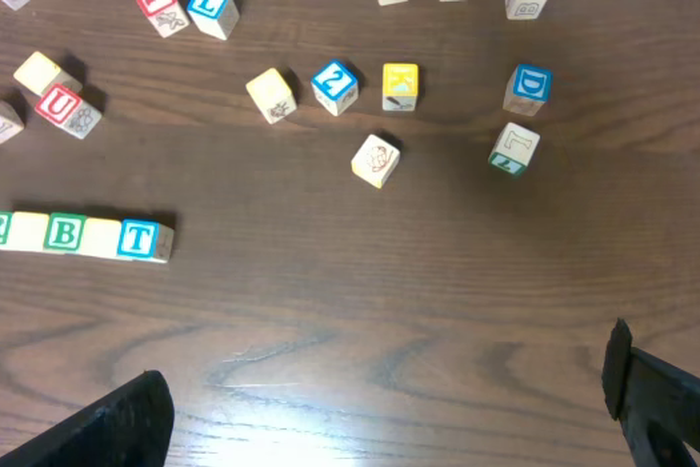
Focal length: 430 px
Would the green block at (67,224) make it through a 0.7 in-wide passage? No
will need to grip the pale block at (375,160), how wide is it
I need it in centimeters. 3.3 cm
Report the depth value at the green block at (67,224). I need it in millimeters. 350 mm
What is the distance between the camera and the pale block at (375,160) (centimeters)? 36.3 cm
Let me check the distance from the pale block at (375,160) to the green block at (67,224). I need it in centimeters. 25.8 cm
